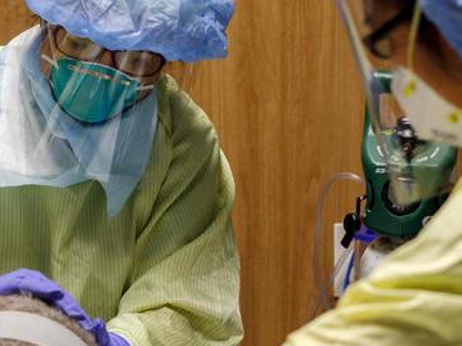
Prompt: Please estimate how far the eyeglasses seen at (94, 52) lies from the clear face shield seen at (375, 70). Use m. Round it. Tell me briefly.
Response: Best guess: 0.5 m.

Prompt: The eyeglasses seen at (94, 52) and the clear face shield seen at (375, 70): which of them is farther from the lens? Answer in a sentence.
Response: The eyeglasses are the more distant one.

